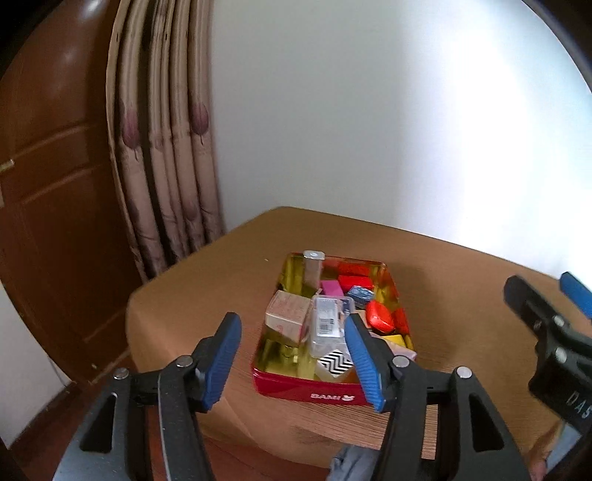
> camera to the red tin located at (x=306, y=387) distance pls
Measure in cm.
20.1 cm
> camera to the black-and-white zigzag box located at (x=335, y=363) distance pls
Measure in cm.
23.4 cm
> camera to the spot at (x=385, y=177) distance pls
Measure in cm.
62.5 cm
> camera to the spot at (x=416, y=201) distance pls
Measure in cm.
61.0 cm
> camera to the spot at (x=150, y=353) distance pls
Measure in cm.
35.8 cm
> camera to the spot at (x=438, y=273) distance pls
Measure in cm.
45.5 cm
